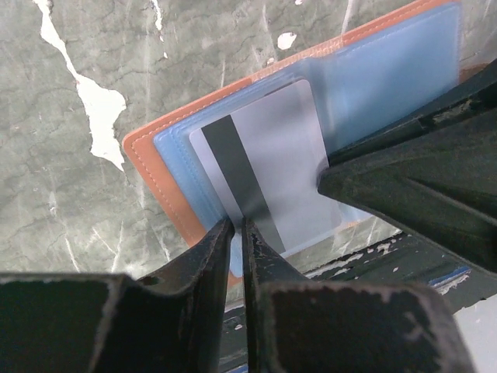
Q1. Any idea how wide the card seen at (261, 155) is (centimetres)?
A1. 5.4cm.

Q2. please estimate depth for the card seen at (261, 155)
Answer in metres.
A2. 0.135m.

